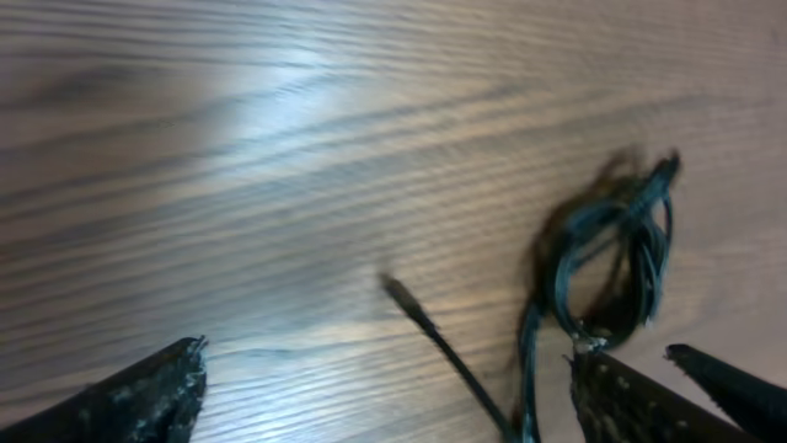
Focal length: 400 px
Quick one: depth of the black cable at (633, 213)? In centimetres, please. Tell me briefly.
Depth: 26.4 cm.
